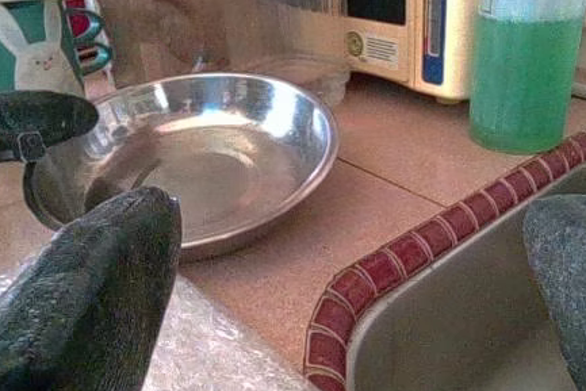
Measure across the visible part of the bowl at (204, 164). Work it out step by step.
True size ≈ 15.6 cm
Edge pixels: (35, 198), (334, 138)
Apparent size = √((334 − 35)² + (198 − 138)²) = 305 px
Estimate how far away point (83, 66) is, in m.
0.466
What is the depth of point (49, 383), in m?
0.057
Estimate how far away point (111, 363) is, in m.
0.070
